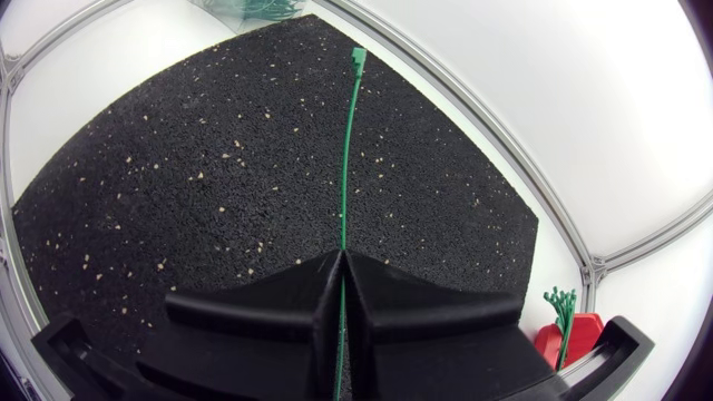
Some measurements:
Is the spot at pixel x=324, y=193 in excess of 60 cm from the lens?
no
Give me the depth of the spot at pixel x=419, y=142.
34.0 cm
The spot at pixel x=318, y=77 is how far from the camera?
32.1 cm
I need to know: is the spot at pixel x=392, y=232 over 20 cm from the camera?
yes
